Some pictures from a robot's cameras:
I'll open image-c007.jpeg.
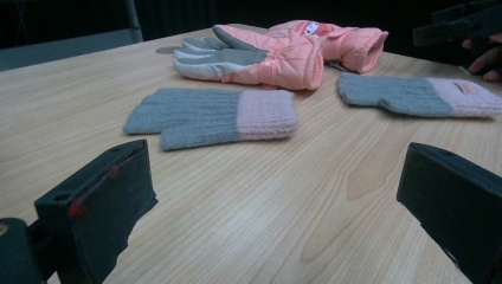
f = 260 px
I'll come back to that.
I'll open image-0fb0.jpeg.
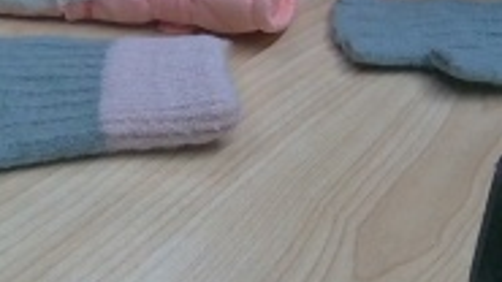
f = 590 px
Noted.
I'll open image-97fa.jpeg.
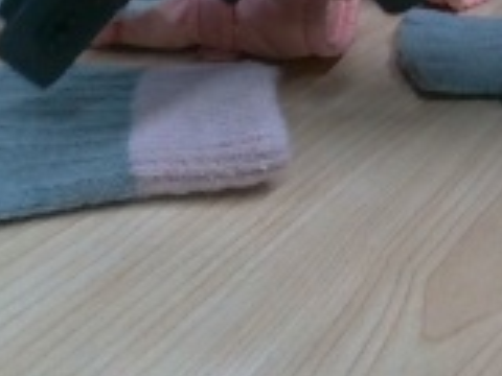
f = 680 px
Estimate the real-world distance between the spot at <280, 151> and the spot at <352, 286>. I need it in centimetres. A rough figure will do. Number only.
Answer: 6
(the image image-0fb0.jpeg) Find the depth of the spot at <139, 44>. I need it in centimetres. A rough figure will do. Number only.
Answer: 27
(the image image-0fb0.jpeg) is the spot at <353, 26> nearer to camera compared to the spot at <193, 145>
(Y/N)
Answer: N.
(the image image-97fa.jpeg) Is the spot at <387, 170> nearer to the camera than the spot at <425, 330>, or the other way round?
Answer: spot at <425, 330>
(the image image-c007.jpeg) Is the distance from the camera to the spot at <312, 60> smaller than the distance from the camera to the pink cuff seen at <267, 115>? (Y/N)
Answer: N.
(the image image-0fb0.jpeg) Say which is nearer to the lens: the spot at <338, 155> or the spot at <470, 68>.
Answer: spot at <338, 155>
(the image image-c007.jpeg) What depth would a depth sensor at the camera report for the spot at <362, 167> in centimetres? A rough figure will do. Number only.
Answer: 20
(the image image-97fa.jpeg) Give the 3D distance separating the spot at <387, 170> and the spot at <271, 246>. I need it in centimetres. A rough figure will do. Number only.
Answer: 6
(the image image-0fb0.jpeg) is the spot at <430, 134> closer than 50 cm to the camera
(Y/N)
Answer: Y.
